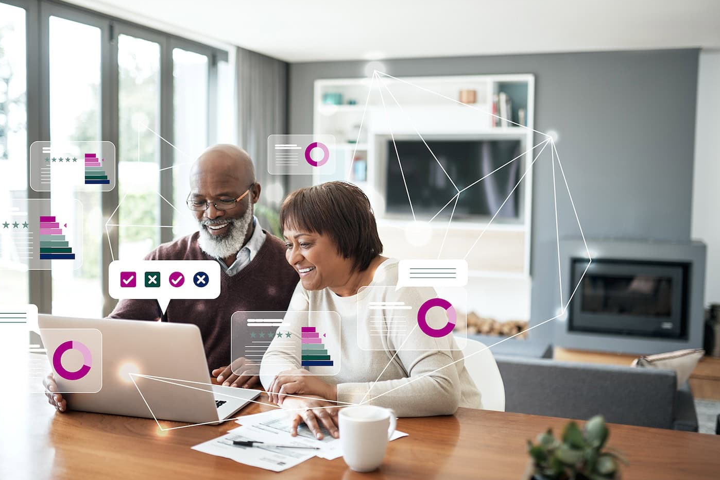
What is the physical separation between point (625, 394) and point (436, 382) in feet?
4.61

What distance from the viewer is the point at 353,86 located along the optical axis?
243 inches

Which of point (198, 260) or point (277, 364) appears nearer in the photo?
point (277, 364)

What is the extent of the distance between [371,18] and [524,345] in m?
2.18

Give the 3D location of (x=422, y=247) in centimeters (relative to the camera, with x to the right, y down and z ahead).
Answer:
(45, 5, 506)

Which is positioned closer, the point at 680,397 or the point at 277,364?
the point at 277,364

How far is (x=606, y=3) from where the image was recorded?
12.7ft

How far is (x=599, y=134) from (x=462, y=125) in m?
1.05

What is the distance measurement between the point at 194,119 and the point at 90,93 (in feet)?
3.64

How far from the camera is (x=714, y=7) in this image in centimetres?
396

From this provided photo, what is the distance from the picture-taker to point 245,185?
6.33 feet

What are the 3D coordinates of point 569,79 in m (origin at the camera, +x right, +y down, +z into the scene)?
(1.64, -1.25, 5.44)

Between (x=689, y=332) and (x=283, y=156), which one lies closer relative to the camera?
(x=283, y=156)

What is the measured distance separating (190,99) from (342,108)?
4.62 feet

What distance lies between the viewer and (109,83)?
421 centimetres

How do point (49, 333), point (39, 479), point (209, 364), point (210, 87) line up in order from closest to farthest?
point (39, 479)
point (49, 333)
point (209, 364)
point (210, 87)

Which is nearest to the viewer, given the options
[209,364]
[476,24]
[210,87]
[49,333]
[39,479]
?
[39,479]

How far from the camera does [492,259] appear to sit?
5569mm

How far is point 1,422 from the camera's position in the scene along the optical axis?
1411 millimetres

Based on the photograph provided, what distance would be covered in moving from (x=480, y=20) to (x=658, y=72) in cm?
177

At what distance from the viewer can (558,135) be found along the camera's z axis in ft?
18.1

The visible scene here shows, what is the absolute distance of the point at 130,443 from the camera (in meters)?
1.30

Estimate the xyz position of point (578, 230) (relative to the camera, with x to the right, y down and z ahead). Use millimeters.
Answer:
(1694, -71, 5423)
